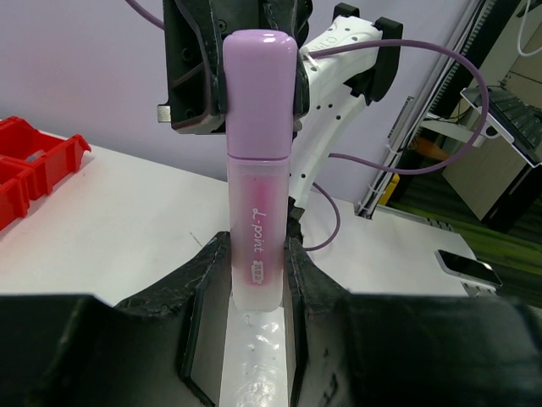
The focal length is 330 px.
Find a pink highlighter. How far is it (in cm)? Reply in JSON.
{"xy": [260, 57], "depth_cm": 10.5}
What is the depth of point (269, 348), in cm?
47.0
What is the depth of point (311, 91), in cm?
36.3
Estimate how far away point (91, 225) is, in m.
0.567
